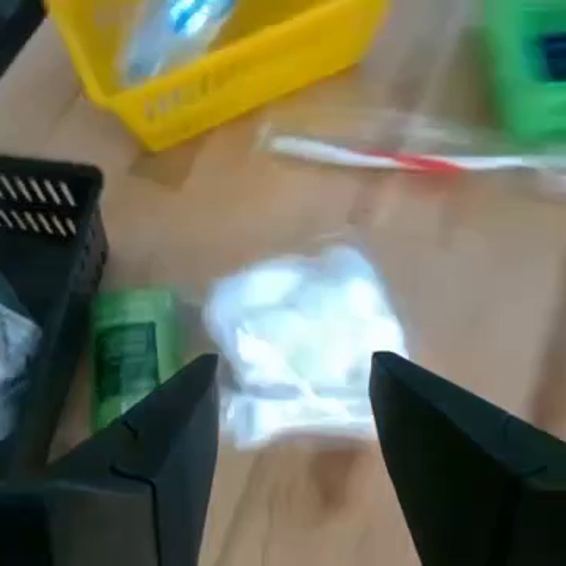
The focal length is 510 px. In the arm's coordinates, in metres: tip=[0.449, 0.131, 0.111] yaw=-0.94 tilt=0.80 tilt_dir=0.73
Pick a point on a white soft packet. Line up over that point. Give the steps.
White soft packet: pixel (301, 346)
Going straight down, the gripper lands at: (305, 435)
Gap right in the image ≈ 0.000 m
Gap up in the image ≈ 0.031 m
Image right, in the arm's axes = (cos(yaw), sin(yaw)) = (cos(-0.94), sin(-0.94)) = (0.590, -0.808)
Image up, in the arm's axes = (-sin(yaw), cos(yaw)) = (0.808, 0.590)
Move = gap right * image right + gap up * image up = 0.000 * (0.590, -0.808) + 0.031 * (0.808, 0.590) = (0.025, 0.018) m
New position = tip + move = (0.449, 0.131) + (0.025, 0.018) = (0.474, 0.149) m
Distance to move = sqrt(0.025^2 + 0.018^2) = 0.031 m
Already lined up (within 0.02 m)? 0.031 >= 0.02, so no
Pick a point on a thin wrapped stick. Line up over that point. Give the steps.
Thin wrapped stick: pixel (434, 158)
Going straight down, the gripper lands at: (305, 435)
Gap right in the image ≈ 0.067 m
Gap up in the image ≈ 0.128 m
Image right, in the arm's axes = (cos(yaw), sin(yaw)) = (cos(-0.94), sin(-0.94)) = (0.590, -0.808)
Image up, in the arm's axes = (-sin(yaw), cos(yaw)) = (0.808, 0.590)
Move = gap right * image right + gap up * image up = 0.067 * (0.590, -0.808) + 0.128 * (0.808, 0.590) = (0.143, 0.021) m
New position = tip + move = (0.449, 0.131) + (0.143, 0.021) = (0.592, 0.152) m
Distance to move = sqrt(0.143^2 + 0.021^2) = 0.145 m
Already lined up (within 0.02 m)? 0.145 >= 0.02, so no
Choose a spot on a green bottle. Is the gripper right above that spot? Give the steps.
Green bottle: pixel (128, 354)
Going straight down, the gripper lands at: (305, 435)
Gap right in the image ≈ -0.068 m
Gap up in the image ≈ 0.030 m
Image right, in the arm's axes = (cos(yaw), sin(yaw)) = (cos(-0.94), sin(-0.94)) = (0.590, -0.808)
Image up, in the arm's axes = (-sin(yaw), cos(yaw)) = (0.808, 0.590)
Move = gap right * image right + gap up * image up = -0.068 * (0.590, -0.808) + 0.030 * (0.808, 0.590) = (-0.016, 0.073) m
New position = tip + move = (0.449, 0.131) + (-0.016, 0.073) = (0.433, 0.204) m
Distance to move = sqrt((-0.016)^2 + 0.073^2) = 0.075 m
Lined up (within 0.02 m)? 0.075 >= 0.02, so no
